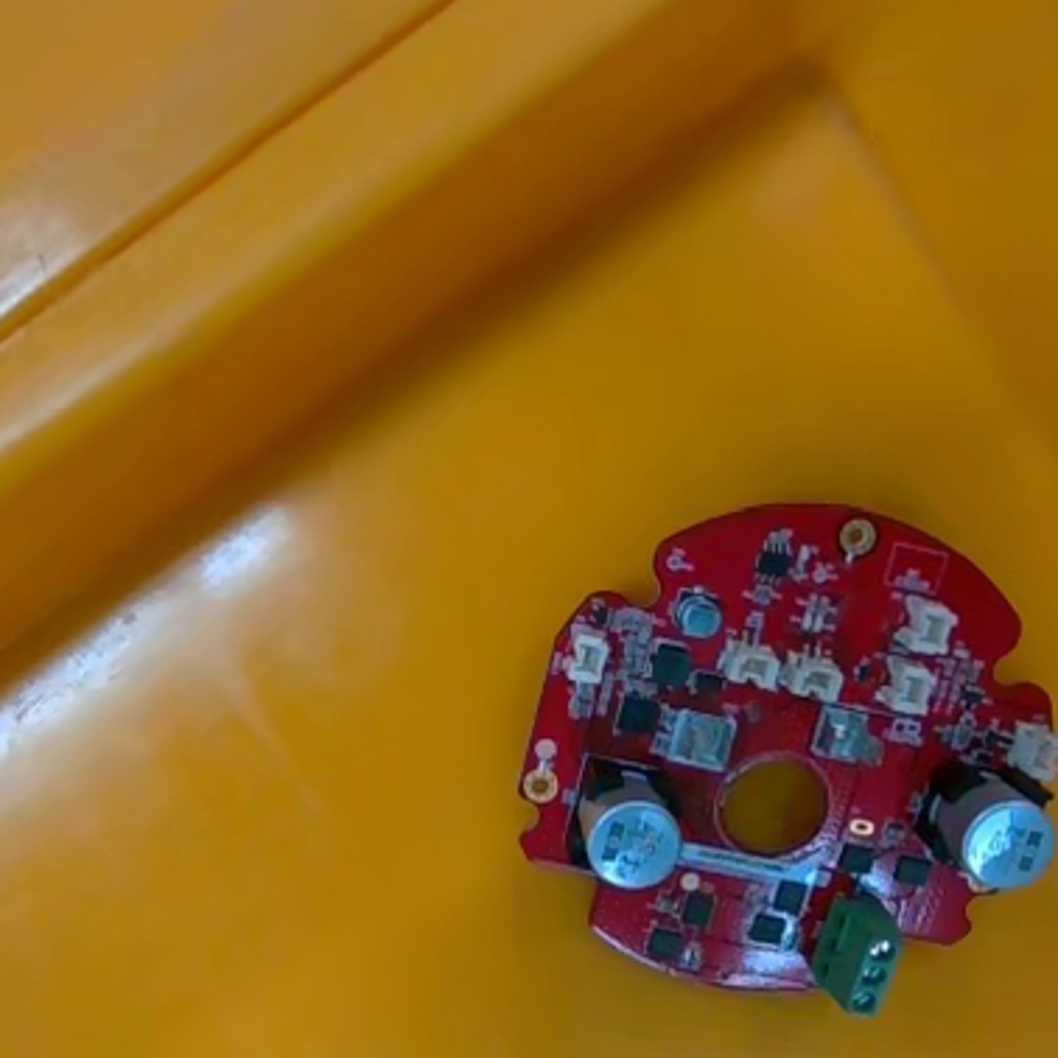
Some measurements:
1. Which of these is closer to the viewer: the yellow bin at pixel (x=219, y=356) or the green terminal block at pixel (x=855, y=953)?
yellow bin
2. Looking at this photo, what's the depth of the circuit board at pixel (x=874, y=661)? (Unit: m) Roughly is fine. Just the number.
0.19
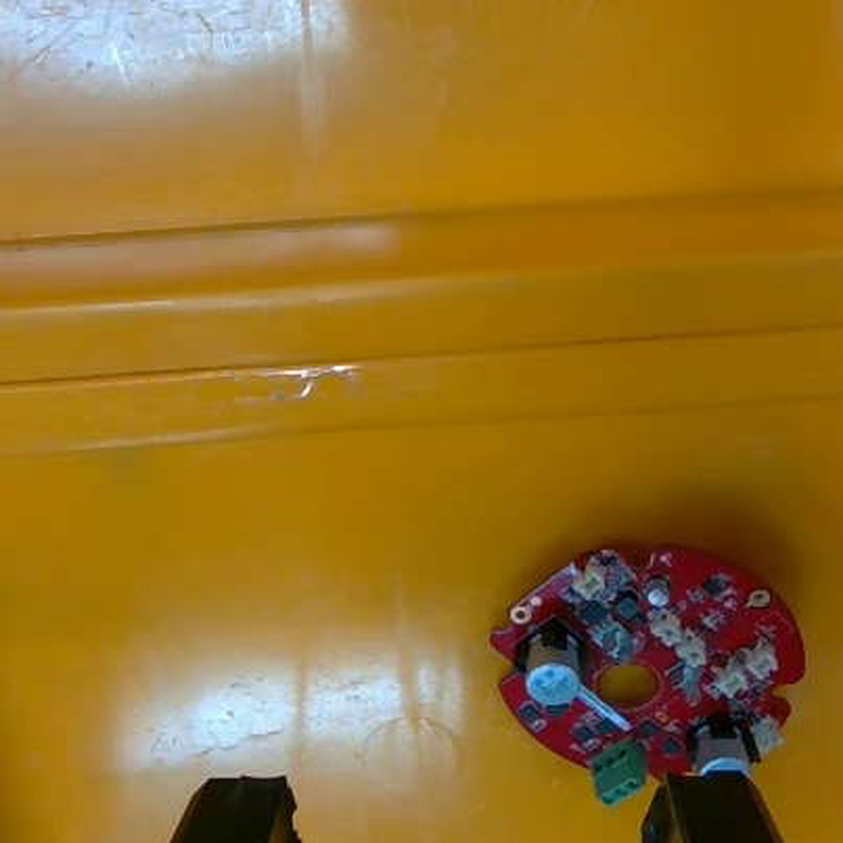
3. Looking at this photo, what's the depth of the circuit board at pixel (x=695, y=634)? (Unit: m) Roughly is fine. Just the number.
0.24
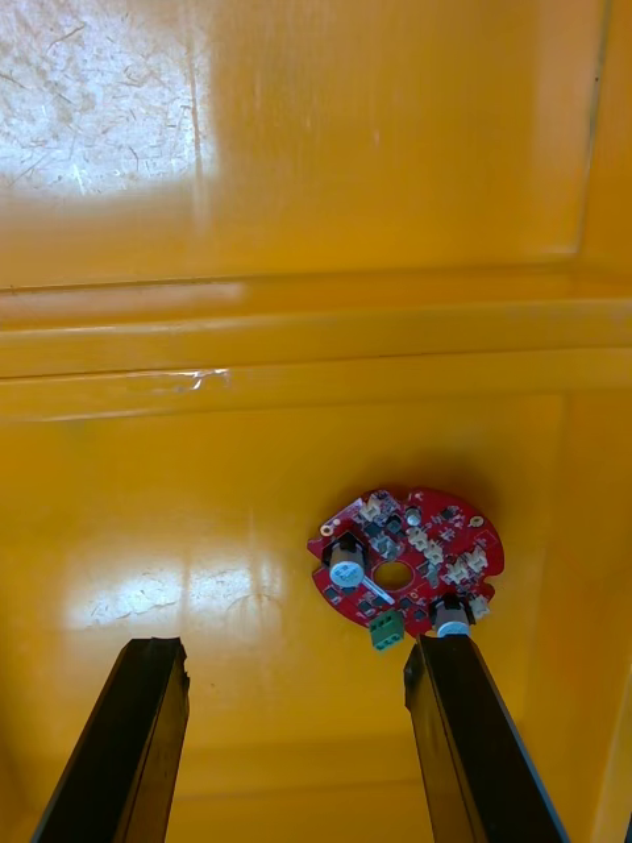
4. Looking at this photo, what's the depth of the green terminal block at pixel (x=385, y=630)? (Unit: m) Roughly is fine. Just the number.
0.26
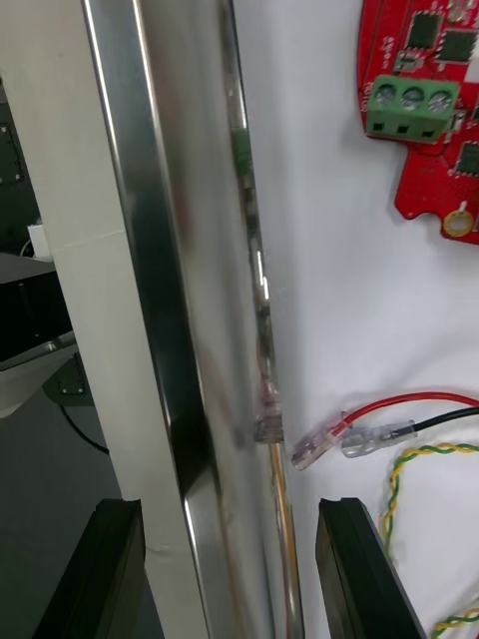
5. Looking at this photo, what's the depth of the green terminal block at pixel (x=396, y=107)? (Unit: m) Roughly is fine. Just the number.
0.08
